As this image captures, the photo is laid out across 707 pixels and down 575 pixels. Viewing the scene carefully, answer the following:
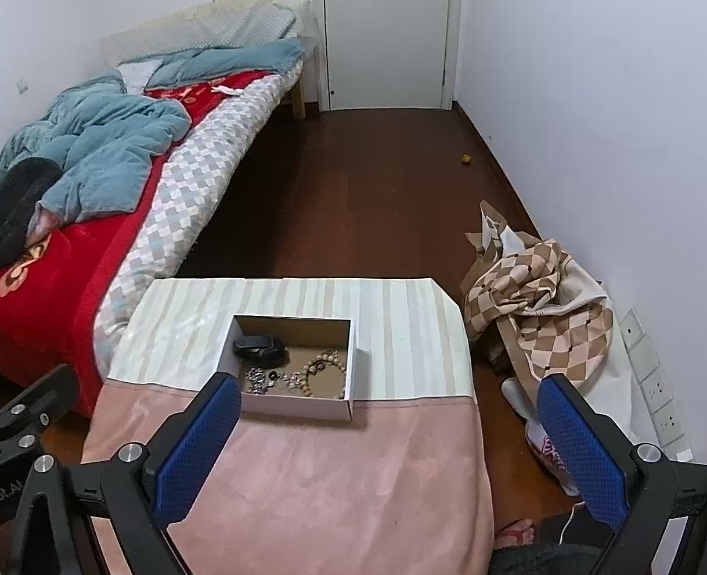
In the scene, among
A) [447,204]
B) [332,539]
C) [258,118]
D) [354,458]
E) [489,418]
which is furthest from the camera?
[447,204]

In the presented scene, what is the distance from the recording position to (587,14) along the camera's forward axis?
2.009 ft

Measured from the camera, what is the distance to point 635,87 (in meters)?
0.532

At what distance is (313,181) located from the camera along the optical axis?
1.613 meters

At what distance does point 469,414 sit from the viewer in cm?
43.8

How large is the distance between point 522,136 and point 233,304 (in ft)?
4.135

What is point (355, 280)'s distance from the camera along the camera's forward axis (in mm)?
606

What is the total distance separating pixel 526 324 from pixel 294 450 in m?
0.671

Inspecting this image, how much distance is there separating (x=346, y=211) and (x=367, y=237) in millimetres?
191

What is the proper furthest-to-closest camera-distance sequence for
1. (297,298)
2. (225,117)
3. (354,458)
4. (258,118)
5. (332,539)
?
(258,118) > (225,117) > (297,298) > (354,458) > (332,539)

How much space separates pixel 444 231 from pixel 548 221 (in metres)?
0.401

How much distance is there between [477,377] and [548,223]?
0.616 m

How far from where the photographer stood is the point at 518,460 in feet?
2.475

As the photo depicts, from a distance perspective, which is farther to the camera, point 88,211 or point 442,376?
point 88,211

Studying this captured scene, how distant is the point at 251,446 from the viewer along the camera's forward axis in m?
0.423

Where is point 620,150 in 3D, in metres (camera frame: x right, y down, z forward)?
(0.649, -0.335, 0.648)

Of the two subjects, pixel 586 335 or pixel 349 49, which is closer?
pixel 586 335

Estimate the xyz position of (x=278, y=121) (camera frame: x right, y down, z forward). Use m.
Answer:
(-0.513, -1.088, 2.154)

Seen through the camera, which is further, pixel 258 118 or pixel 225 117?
pixel 258 118

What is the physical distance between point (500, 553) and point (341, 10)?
8.040ft

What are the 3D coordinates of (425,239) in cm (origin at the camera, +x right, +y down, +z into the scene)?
(27.0, -18.1, 131.5)

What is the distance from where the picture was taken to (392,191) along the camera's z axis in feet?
5.021

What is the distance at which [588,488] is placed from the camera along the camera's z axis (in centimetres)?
6.8
